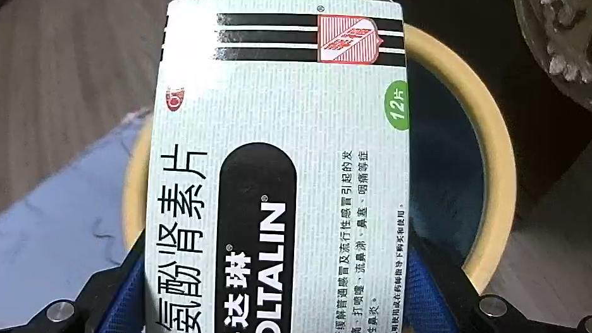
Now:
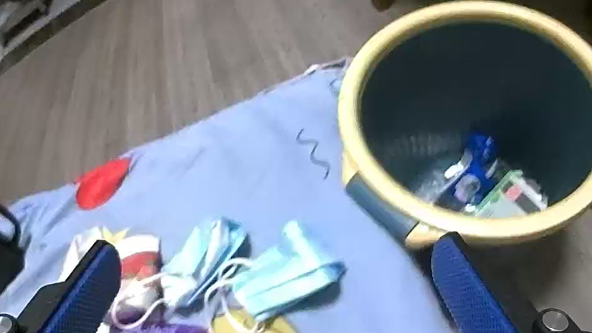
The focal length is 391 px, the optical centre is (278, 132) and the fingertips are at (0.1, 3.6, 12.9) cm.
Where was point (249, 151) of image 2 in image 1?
[60, 239]
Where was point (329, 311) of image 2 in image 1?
out of view
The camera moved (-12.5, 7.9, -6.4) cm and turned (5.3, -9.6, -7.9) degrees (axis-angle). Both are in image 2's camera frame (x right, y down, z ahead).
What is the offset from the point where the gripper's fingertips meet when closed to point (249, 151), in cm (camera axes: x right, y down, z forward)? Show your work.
Same point in image 1: (60, 239)
Lens distortion: too large to triangulate
Estimated depth: about 37.7 cm
Right of the camera = (x - centre x) * depth / focal length = (249 - 278) * 37.7 / 391 = -2.8 cm
Down from the camera = (y - centre y) * depth / focal length = (151 - 132) * 37.7 / 391 = 1.8 cm
From the fingertips = (right, down, depth) - fingertips = (-2.8, 1.8, 37.7) - (0.1, 3.6, 12.9) = (-2.9, -1.8, 24.8) cm
Is that point where the fingertips would close? no
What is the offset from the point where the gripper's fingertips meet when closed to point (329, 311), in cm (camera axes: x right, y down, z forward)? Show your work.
Same point in image 1: out of view, so can't triangulate
Estimated depth: about 25.9 cm
Right of the camera: about 3.6 cm
Down from the camera: about 12.9 cm
From the fingertips = (right, down, depth) - fingertips = (3.6, 12.9, 25.9) - (0.1, 3.6, 12.9) = (3.5, 9.3, 13.0) cm
Is that point where the fingertips would close? no
